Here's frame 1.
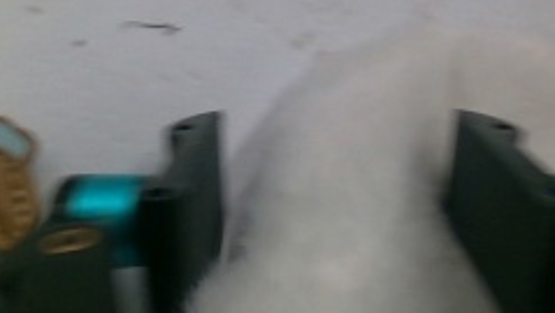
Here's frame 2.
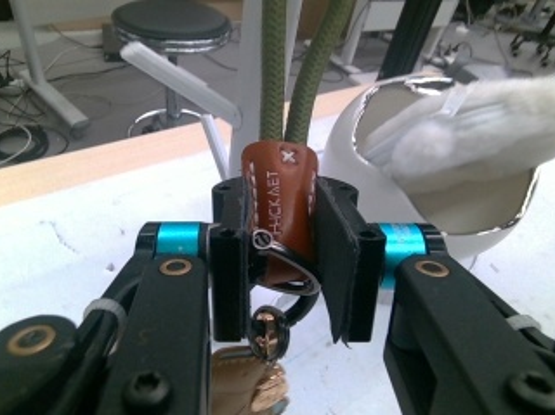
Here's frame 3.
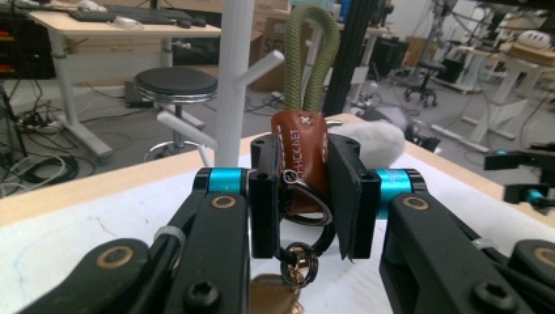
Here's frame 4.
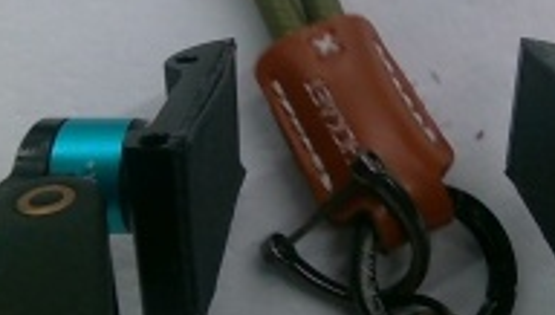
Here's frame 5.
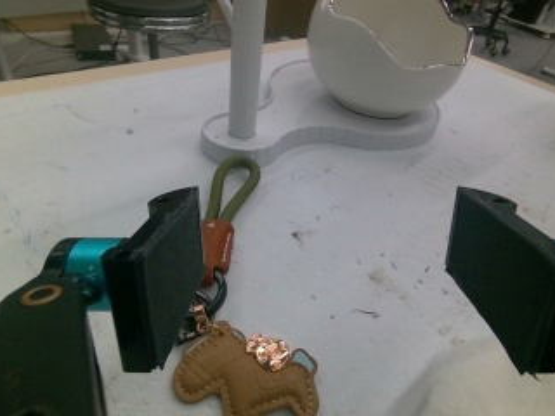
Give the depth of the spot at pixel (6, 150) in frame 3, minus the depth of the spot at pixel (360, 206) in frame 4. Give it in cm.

117.5 centimetres

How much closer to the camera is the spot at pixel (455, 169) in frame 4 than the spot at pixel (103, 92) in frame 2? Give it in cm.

153.8 centimetres

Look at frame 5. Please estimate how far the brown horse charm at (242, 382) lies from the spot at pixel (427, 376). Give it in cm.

8.3 centimetres

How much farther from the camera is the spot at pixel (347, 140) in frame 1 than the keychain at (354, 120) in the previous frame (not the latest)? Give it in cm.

2.9 centimetres

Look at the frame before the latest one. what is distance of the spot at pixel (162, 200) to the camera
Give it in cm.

7.5 centimetres

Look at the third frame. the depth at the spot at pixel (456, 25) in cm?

324.1 centimetres

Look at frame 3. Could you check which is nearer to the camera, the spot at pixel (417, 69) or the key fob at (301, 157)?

The key fob at (301, 157)

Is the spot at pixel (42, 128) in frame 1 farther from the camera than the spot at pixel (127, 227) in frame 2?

No

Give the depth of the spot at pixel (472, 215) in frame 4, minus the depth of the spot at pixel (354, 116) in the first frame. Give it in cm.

-2.0 centimetres

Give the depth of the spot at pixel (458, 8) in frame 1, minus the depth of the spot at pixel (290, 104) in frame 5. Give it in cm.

-17.0 centimetres

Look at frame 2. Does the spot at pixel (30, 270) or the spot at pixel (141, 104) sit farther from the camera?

The spot at pixel (141, 104)

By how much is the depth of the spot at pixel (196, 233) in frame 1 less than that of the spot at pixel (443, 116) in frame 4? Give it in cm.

3.9 centimetres

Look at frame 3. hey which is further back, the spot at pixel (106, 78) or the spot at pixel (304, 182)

The spot at pixel (106, 78)

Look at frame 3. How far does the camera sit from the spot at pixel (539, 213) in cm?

48.3 centimetres

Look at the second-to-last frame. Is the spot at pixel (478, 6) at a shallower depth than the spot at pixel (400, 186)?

No

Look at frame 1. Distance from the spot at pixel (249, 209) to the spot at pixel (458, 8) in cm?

10.1 centimetres

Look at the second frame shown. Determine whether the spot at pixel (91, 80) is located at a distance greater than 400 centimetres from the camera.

No

